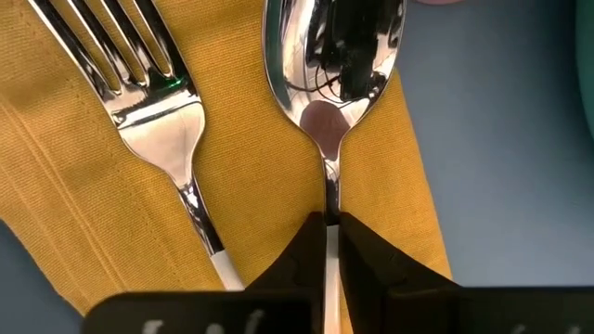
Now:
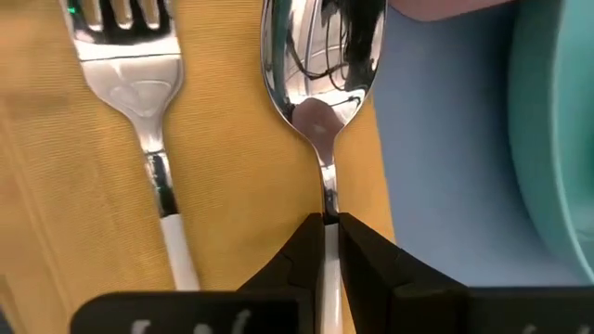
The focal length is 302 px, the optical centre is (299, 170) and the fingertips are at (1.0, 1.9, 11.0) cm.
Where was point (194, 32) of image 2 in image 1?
[208, 72]
